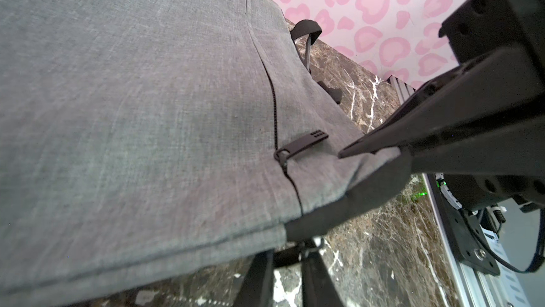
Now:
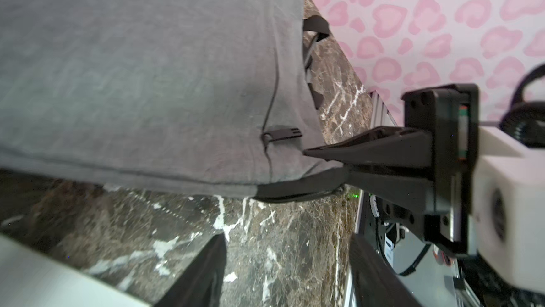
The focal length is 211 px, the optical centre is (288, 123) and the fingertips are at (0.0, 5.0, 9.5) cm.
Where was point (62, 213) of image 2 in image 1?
out of view
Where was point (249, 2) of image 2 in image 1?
[225, 33]
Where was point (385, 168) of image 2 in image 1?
[462, 130]
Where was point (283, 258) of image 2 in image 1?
out of view
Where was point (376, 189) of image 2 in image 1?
[462, 163]
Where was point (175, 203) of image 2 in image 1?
[221, 289]
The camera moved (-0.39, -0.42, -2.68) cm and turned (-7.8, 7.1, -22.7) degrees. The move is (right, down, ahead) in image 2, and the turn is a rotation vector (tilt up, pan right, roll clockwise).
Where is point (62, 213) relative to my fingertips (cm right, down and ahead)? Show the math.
In image 1: out of view, so can't triangulate
Estimated depth ≈ 12.5 cm
Right of the camera ≈ -13.4 cm
Down from the camera ≈ 5.0 cm
Offset = (right, down, depth) − fingertips = (-13.4, 5.0, 12.5) − (0.0, 5.0, 9.5) = (-13.4, 0.0, 3.0) cm
Between the fingers? no
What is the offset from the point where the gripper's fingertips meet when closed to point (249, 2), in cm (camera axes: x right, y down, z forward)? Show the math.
In image 1: (225, 33)
Lens distortion: small, but non-square pixels can throw off triangulation
Estimated depth ≈ 23.0 cm
Right of the camera ≈ -4.2 cm
Down from the camera ≈ -12.4 cm
Offset = (right, down, depth) − fingertips = (-4.2, -12.4, 23.0) − (0.0, 5.0, 9.5) = (-4.2, -17.4, 13.5) cm
Between the fingers? no
